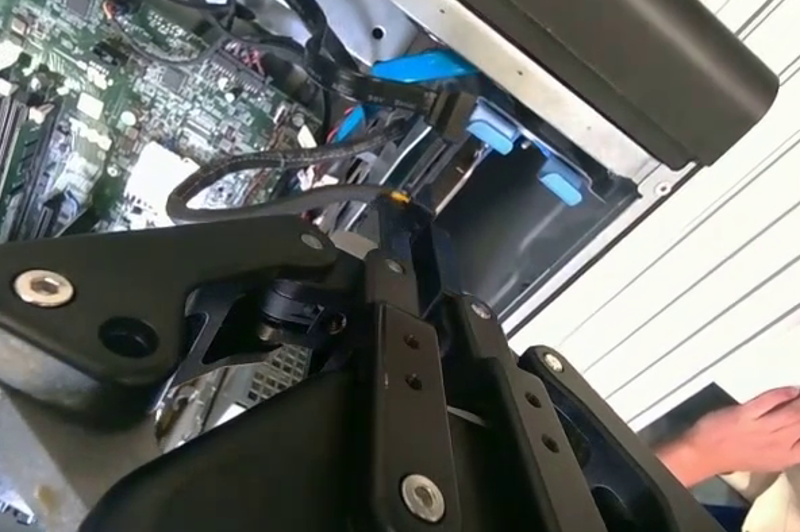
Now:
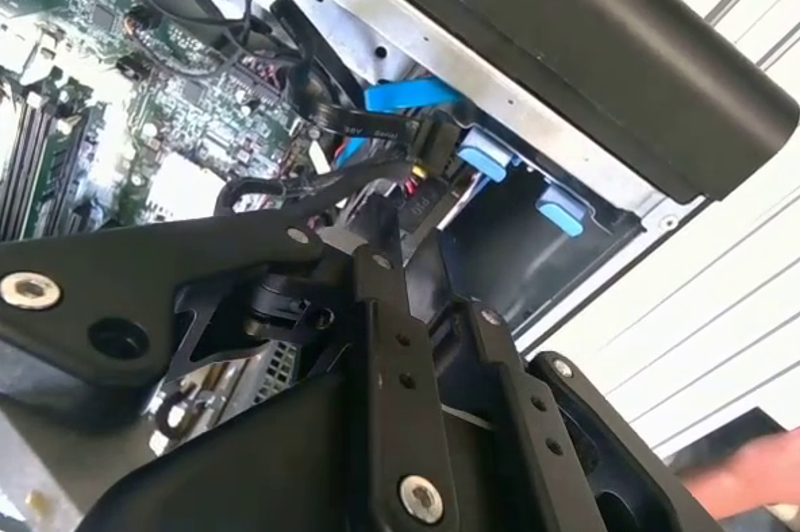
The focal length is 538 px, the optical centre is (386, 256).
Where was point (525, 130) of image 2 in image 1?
[532, 100]
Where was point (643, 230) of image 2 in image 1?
[639, 196]
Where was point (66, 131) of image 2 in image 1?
[39, 120]
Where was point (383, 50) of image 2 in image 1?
[379, 32]
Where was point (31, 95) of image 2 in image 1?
[0, 82]
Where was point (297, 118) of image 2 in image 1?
[282, 104]
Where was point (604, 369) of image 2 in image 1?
[579, 348]
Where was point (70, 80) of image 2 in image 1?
[41, 67]
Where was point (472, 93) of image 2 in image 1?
[484, 65]
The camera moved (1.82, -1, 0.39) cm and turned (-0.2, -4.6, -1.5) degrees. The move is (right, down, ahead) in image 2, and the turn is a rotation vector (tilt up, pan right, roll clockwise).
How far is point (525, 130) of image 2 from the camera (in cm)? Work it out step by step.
Match in image 1: (532, 100)
Lens distortion: small
With the camera's turn undone = (532, 100) rotated by (0.2, 4.6, 1.5) degrees = (584, 98)
Disparity in x = 584 - 525 = 59 px
Pixels from centre = 584 - 386 = 198 px
Depth = (focal length * move right - pixels from centre * move ahead) / disparity = (538 * 1.82 - 198 * 0.39) / 59 = (979.16 - 77.22) / 59 = 901.94 / 59 = 15.3 cm
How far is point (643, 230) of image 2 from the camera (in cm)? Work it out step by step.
Match in image 1: (639, 196)
Lens distortion: small
With the camera's turn undone = (639, 196) rotated by (0.2, 4.6, 1.5) degrees = (696, 199)
Disparity in x = 696 - 643 = 53 px
Pixels from centre = 696 - 386 = 310 px
Depth = (focal length * move right - pixels from centre * move ahead) / disparity = (538 * 1.82 - 310 * 0.39) / 53 = (979.16 - 120.9) / 53 = 858.26 / 53 = 16.2 cm
